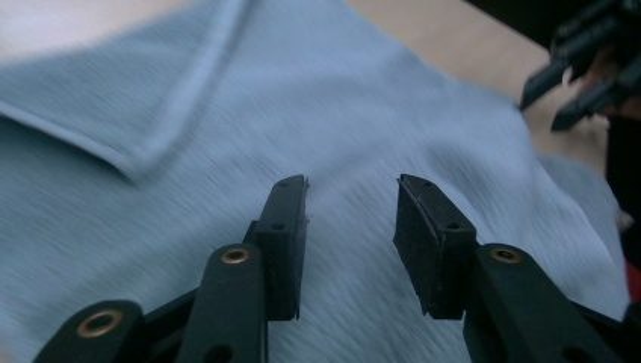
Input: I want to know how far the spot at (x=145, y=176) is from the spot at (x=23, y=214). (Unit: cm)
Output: ~4.8 centimeters
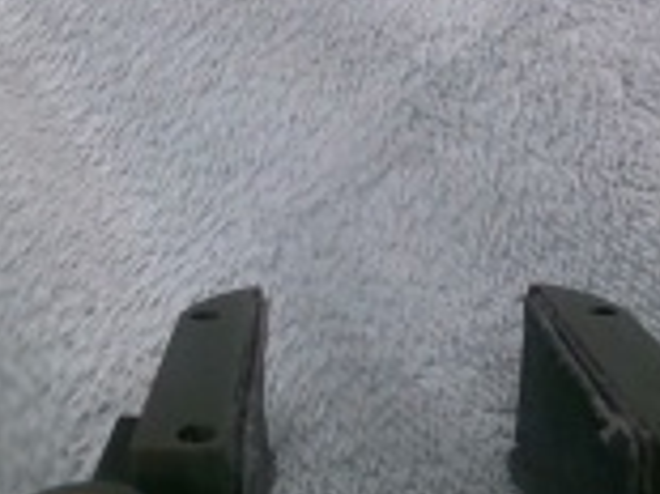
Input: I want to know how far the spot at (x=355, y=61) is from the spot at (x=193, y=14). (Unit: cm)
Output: ~3.3 centimeters
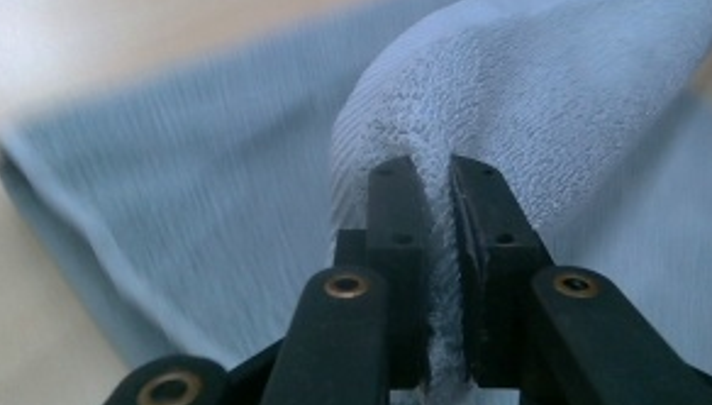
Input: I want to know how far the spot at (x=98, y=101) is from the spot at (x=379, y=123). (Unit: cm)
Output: ~16.3 centimeters
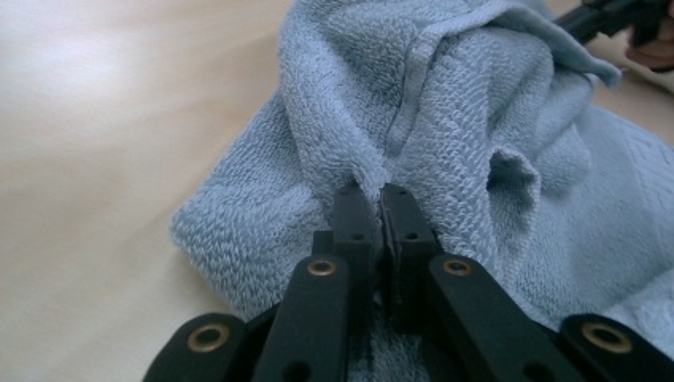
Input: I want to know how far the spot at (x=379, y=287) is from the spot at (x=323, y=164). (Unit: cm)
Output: ~4.6 centimeters
